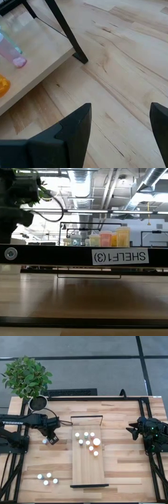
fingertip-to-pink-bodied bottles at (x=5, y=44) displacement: 172 millimeters left / 26 millimeters up / 158 millimeters forward
